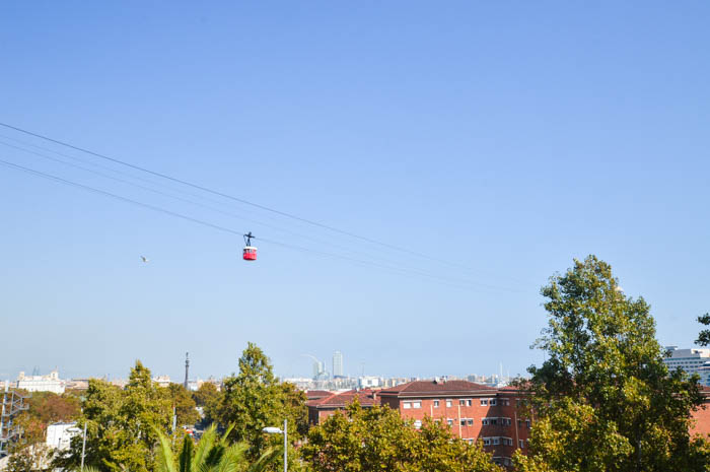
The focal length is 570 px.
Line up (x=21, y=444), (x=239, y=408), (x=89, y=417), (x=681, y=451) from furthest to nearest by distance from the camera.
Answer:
1. (x=21, y=444)
2. (x=89, y=417)
3. (x=239, y=408)
4. (x=681, y=451)

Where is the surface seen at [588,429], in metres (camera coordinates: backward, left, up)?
(-24.39, -9.94, -8.24)

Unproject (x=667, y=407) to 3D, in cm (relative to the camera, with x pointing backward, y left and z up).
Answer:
(-2288, -1248, -684)

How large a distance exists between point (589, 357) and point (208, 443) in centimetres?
1941

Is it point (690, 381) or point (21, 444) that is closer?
point (690, 381)

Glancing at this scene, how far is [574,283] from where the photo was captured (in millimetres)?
38625

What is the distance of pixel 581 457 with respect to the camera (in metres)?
24.5

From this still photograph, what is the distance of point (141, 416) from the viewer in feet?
124

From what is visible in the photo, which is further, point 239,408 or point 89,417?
point 89,417

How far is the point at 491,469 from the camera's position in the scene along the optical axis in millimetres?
29219

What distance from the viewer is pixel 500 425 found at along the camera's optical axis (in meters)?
67.6

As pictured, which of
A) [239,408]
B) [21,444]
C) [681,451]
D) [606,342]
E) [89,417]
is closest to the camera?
[681,451]

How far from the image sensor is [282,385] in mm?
71812

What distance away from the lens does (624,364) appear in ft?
83.7

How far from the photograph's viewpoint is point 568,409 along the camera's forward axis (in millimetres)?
27375

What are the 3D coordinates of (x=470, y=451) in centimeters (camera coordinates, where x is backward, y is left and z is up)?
(-3069, -616, -1151)

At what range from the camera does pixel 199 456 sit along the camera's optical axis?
2061 centimetres

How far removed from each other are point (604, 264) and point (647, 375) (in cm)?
1340

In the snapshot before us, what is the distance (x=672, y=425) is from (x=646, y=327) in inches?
448

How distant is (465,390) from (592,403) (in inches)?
1474

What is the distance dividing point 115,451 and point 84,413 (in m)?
13.5

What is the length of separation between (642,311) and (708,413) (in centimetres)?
2361

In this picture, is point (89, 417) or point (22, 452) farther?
point (22, 452)
